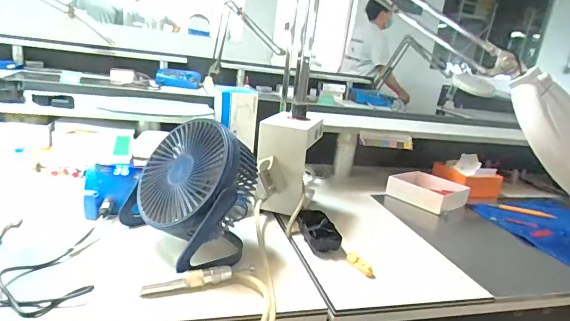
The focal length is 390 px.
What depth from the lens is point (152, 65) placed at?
7.128 ft

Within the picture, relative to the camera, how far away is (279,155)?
65.9 cm

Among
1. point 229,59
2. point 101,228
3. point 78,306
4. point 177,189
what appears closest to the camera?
point 78,306

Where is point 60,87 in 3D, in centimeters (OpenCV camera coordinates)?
(-57.7, -18.8, 101.2)

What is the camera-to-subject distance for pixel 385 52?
2745 mm

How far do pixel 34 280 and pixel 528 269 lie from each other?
0.873m

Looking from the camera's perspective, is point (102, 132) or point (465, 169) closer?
point (102, 132)

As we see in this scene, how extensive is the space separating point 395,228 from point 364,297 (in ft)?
0.469

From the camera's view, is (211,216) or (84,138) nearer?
(211,216)

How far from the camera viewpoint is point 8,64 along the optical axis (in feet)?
6.334

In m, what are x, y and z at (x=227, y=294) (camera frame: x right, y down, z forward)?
(-0.070, 0.163, 0.478)

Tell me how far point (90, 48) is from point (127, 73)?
303mm

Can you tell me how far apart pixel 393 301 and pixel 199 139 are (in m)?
0.447

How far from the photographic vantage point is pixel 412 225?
0.852 m

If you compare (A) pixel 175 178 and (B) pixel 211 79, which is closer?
(A) pixel 175 178

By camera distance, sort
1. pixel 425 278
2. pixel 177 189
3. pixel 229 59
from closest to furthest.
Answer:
pixel 177 189 < pixel 425 278 < pixel 229 59

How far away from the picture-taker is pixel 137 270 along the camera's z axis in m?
0.490

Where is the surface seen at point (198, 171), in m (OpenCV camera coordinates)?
(-0.113, 0.014, 0.516)

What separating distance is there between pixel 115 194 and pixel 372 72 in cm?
242.8

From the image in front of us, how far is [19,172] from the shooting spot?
2.316 feet

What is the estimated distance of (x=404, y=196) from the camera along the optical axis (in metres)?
0.840

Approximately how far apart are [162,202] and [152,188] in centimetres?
3.4

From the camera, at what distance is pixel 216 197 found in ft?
1.596
